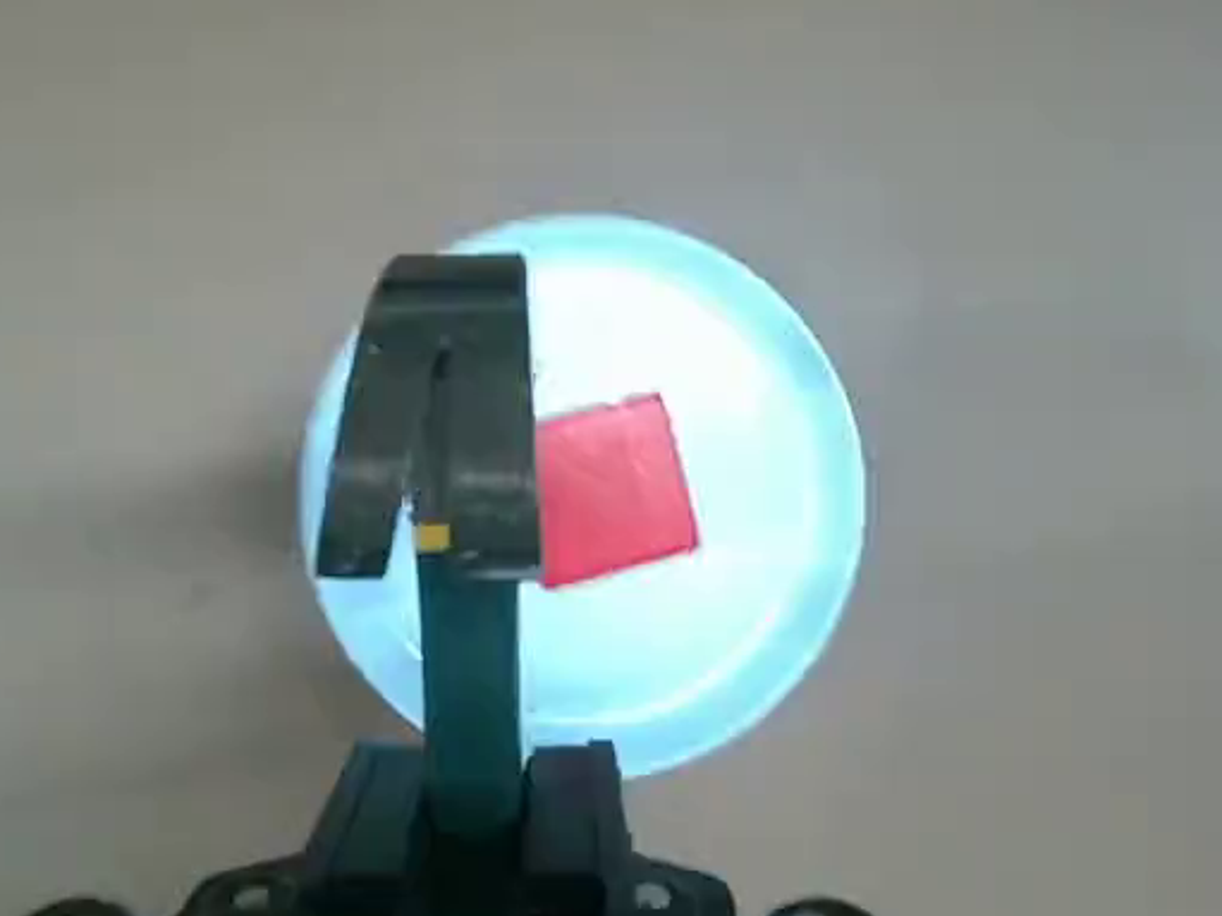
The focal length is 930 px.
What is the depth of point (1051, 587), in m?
0.337
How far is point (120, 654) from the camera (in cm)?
31.1
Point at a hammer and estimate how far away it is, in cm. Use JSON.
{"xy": [453, 563], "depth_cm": 10.4}
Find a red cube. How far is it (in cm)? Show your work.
Position in the image: (613, 491)
Opposite edges: (585, 413), (624, 570)
Size in the image = √((624 − 585)² + (570 − 413)²) = 162 px
Real size ≈ 4.7 cm
Depth = focal length × real size / size in the image = 930 × 4.7 / 162 = 27.0 cm
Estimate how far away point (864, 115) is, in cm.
32.1
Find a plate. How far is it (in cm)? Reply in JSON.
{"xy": [776, 393], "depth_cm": 31.7}
